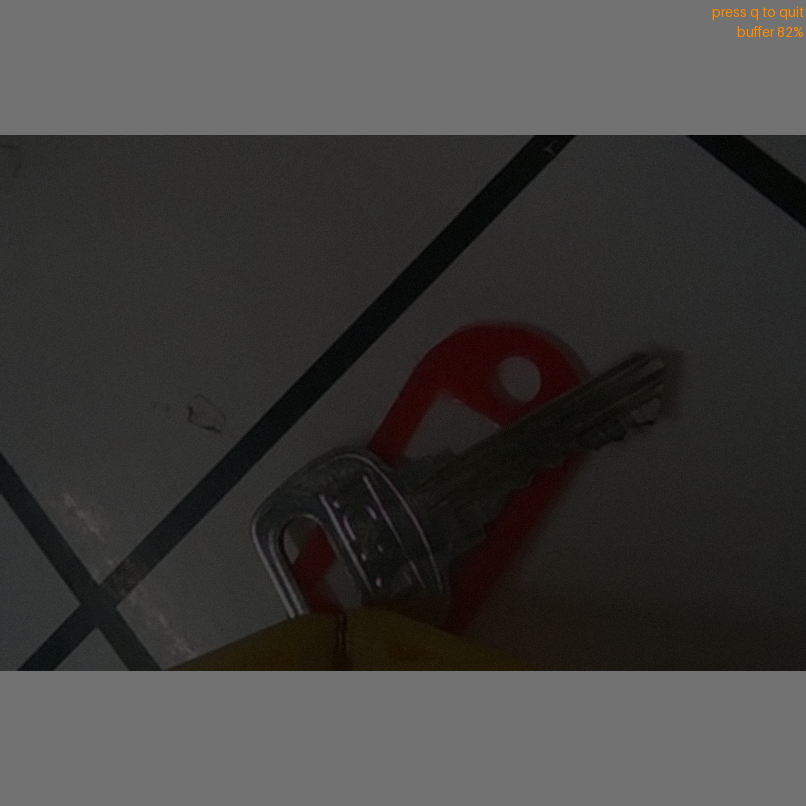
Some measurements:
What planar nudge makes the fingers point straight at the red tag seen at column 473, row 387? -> Right by 0.6 inches, up by 1.0 inches
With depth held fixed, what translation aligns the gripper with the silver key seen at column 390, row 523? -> Right by 0.2 inches, up by 0.4 inches
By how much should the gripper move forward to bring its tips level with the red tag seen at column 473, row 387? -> 0.8 inches
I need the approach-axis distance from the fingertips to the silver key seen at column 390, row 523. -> 0.4 inches
